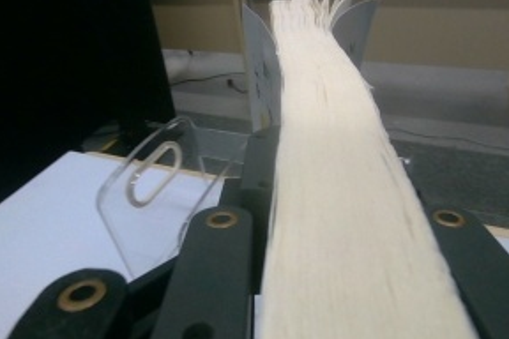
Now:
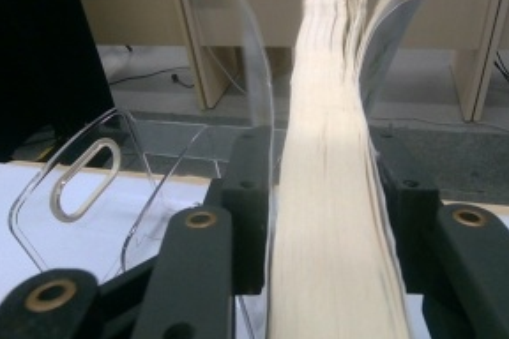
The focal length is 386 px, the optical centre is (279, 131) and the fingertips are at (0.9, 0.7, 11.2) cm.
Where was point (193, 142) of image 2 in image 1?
[243, 149]
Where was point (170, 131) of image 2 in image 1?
[223, 135]
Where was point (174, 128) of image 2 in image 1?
[226, 135]
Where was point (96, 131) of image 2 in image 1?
[165, 134]
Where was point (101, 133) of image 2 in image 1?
[169, 136]
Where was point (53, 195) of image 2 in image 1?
[129, 184]
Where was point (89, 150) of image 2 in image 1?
[157, 150]
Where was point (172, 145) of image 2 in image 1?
[224, 150]
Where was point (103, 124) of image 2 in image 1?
[170, 129]
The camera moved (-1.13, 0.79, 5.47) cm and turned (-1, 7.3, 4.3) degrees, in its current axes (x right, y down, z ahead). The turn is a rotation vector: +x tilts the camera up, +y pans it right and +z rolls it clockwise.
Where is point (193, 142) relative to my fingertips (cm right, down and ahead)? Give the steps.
Match in image 1: (243, 149)
Lens distortion: small
Without the rotation = (243, 149) rotated by (1, -7.3, -4.3) degrees = (194, 147)
Shift in y = 147 - 142 = 5 px, too small to triangulate
Depth ~ 33.5 cm
Right of the camera = (x - centre x) * depth / focal length = (193 - 279) * 33.5 / 386 = -7.5 cm
Down from the camera = (y - centre y) * depth / focal length = (142 - 131) * 33.5 / 386 = 1.0 cm
From the fingertips = (right, down, depth) - fingertips = (-7.5, 1.0, 33.5) - (0.9, 0.7, 11.2) = (-8.4, 0.3, 22.3) cm
If I closed now, would that point be between the fingertips? no
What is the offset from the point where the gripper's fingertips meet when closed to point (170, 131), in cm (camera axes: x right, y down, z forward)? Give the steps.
Match in image 1: (223, 135)
Lens distortion: small
Without the rotation = (223, 135) rotated by (1, -7.3, -4.3) degrees = (172, 134)
Shift in y = 134 - 131 = 3 px, too small to triangulate
Depth ~ 35.5 cm
Right of the camera = (x - centre x) * depth / focal length = (170 - 279) * 35.5 / 386 = -10.0 cm
Down from the camera = (y - centre y) * depth / focal length = (131 - 131) * 35.5 / 386 = 0.0 cm
From the fingertips = (right, down, depth) - fingertips = (-10.0, 0.0, 35.5) - (0.9, 0.7, 11.2) = (-10.9, -0.7, 24.3) cm
If I closed now, would that point be between the fingertips? no
